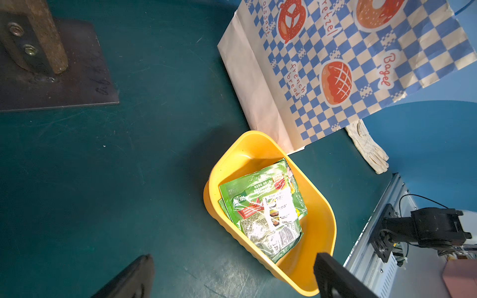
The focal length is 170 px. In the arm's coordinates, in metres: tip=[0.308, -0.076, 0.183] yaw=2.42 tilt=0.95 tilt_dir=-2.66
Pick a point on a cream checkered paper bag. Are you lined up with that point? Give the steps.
Cream checkered paper bag: at (322, 61)
Spot straight below the gripper: (181, 238)
Offset right in the image ≈ 0.137 m
Offset up in the image ≈ 0.217 m
Image right, in the arm's axes = (cos(yaw), sin(yaw)) = (cos(2.42), sin(2.42)) = (-0.751, 0.661)
Image up, in the arm's axes = (-sin(yaw), cos(yaw)) = (-0.661, -0.751)
Move = offset right × image right + offset up × image up = 0.137 × (-0.751, 0.661) + 0.217 × (-0.661, -0.751) = (-0.246, -0.072) m
New position = tip + move = (0.308, -0.076) + (-0.246, -0.072) = (0.062, -0.148) m
Distance to move = √((-0.246)² + (-0.072)²) = 0.256 m
Lined up (within 0.02 m)? 0.256 ≥ 0.02, so no
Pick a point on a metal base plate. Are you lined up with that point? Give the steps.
Metal base plate: at (83, 87)
Spot straight below the gripper: (181, 238)
Offset right in the image ≈ -0.158 m
Offset up in the image ≈ 0.184 m
Image right, in the arm's axes = (cos(yaw), sin(yaw)) = (cos(2.42), sin(2.42)) = (-0.751, 0.661)
Image up, in the arm's axes = (-sin(yaw), cos(yaw)) = (-0.661, -0.751)
Move = offset right × image right + offset up × image up = -0.158 × (-0.751, 0.661) + 0.184 × (-0.661, -0.751) = (-0.003, -0.243) m
New position = tip + move = (0.308, -0.076) + (-0.003, -0.243) = (0.305, -0.319) m
Distance to move = √((-0.003)² + (-0.243)²) = 0.243 m
Lined up (within 0.02 m)? 0.243 ≥ 0.02, so no
